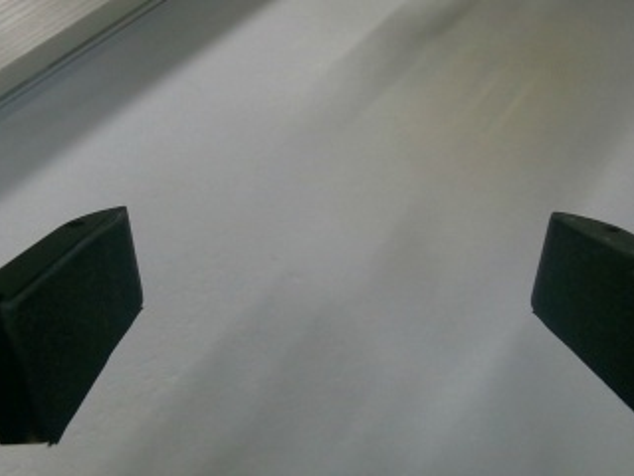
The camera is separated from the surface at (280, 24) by 0.203 meters.
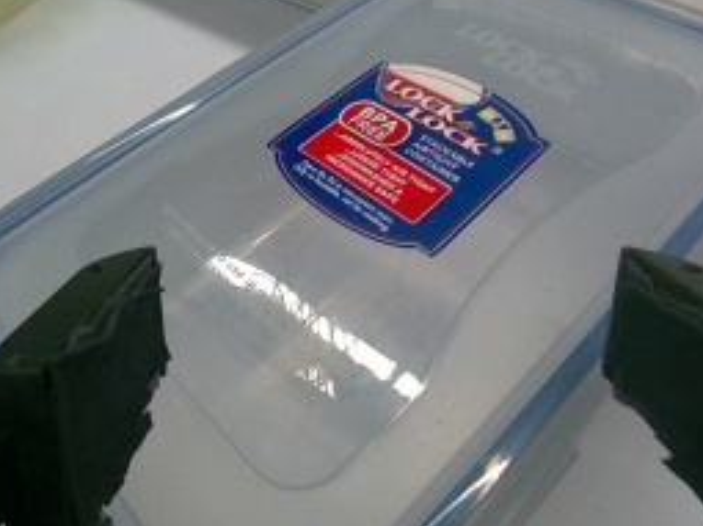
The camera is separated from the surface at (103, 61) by 0.291 meters.
